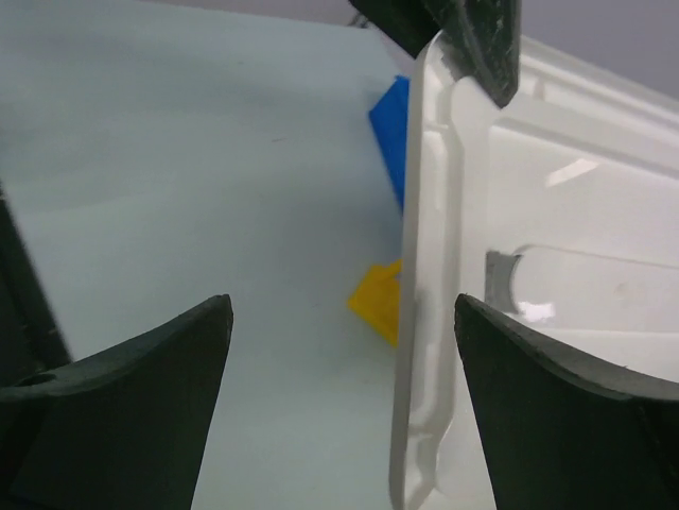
The forward offset of the lid at 541,213 from the gripper's fingertips along the approach axis is 6.7 cm.
